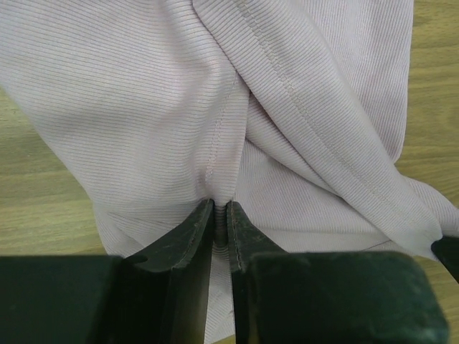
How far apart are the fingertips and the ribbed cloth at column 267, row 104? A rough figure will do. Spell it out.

Six centimetres.

